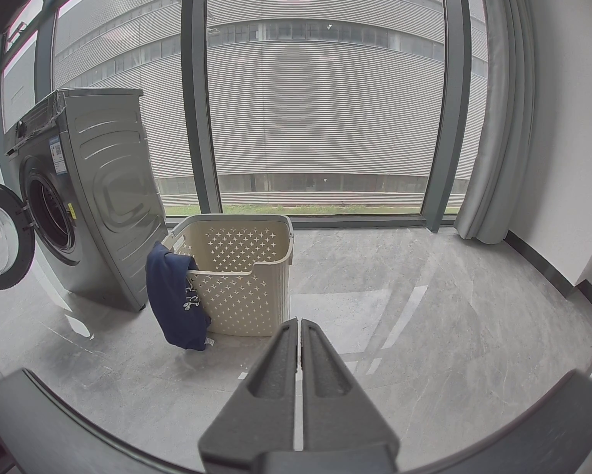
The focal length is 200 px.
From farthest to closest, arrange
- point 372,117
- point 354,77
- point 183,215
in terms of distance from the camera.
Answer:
point 183,215 → point 372,117 → point 354,77

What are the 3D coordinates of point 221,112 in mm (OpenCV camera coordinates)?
(-426, -699, 958)

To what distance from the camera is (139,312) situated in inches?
26.94

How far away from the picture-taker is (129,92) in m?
0.489

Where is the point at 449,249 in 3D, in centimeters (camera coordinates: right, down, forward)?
(94.2, 9.8, 105.7)

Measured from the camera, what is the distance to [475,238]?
115.0 cm

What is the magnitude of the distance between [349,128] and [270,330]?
3.579 feet

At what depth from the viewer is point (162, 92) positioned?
845 mm

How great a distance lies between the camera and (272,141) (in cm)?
106.7

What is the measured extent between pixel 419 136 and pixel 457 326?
108.6 cm

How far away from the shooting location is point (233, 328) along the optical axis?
2.048ft

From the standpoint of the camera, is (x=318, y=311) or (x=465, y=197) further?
(x=465, y=197)

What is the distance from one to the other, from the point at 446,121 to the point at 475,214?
2.003ft

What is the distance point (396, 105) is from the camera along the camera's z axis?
94.9 cm

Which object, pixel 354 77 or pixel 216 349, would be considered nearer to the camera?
pixel 216 349

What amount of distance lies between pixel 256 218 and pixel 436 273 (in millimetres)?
916

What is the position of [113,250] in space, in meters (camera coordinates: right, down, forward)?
(-0.632, 0.063, 0.544)

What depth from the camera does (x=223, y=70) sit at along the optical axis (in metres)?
0.827

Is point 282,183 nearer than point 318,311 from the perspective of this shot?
No

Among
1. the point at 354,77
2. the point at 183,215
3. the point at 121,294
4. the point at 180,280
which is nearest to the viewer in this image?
the point at 180,280

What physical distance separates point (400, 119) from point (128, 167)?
141.1 centimetres

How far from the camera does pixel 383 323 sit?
2.281 ft

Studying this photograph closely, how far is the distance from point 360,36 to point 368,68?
0.191 meters
